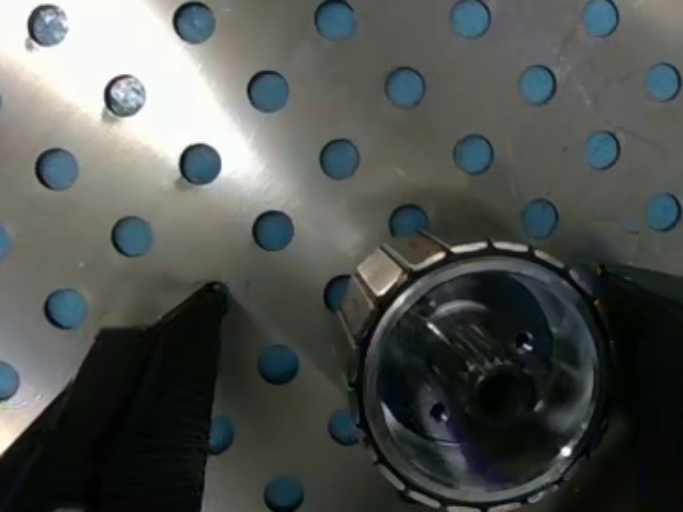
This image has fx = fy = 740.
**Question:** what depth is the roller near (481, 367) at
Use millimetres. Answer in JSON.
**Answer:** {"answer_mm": 98}

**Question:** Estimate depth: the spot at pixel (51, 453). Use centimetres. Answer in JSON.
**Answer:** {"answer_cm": 6.9}

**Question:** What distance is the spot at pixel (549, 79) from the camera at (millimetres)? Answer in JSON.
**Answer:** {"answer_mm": 118}

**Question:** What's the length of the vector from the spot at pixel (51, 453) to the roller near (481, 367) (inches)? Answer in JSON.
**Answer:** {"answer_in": 2.1}

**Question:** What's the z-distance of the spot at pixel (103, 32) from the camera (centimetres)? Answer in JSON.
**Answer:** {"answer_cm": 10.8}

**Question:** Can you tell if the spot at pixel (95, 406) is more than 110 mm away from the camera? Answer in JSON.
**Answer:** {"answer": false}

